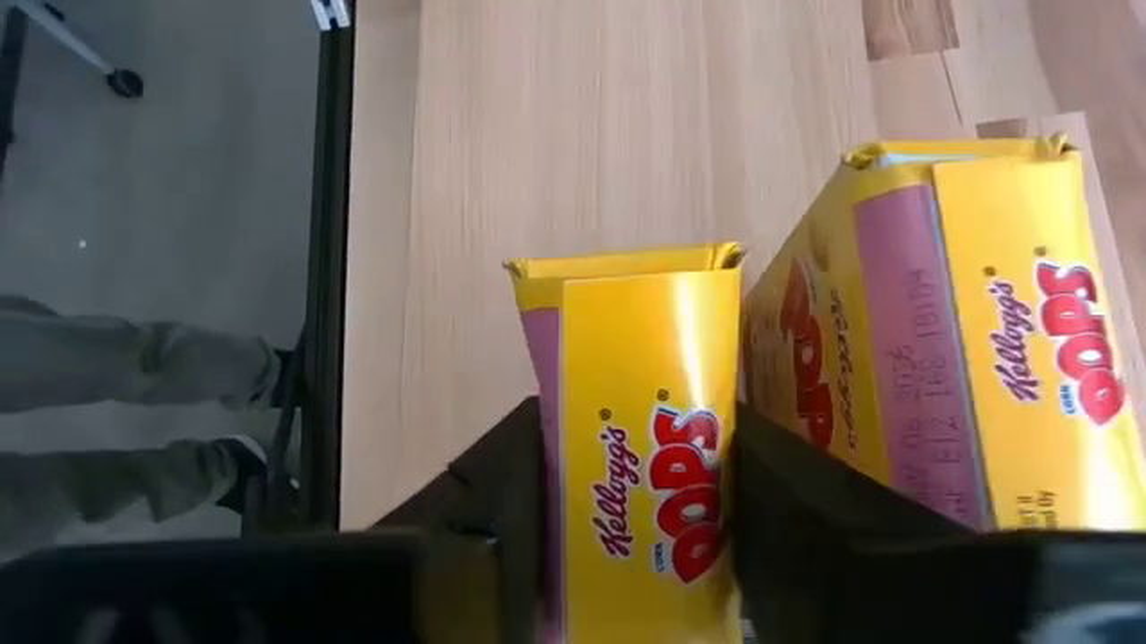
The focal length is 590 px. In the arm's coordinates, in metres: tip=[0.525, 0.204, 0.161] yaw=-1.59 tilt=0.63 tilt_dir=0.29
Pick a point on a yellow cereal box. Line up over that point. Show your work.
Yellow cereal box: pixel (649, 430)
Going straight down, the gripper lands at: (640, 422)
Gap right in the picture ≈ 0.004 m
Gap up in the picture ≈ -0.003 m
Picture right, in the arm's axes = (cos(yaw), sin(yaw)) = (cos(-1.59), sin(-1.59)) = (-0.019, -1.000)
Picture up, in the arm's axes = (-sin(yaw), cos(yaw)) = (1.000, -0.019)
Move = gap right · picture right + gap up · picture up = 0.004 · (-0.019, -1.000) + (-0.003) · (1.000, -0.019) = (-0.003, -0.004) m
New position = tip + move = (0.525, 0.204) + (-0.003, -0.004) = (0.522, 0.200) m
Length of the move = √((-0.003)² + (-0.004)²) = 0.005 m
Already lined up (within 0.02 m)? 0.005 < 0.02, so yes
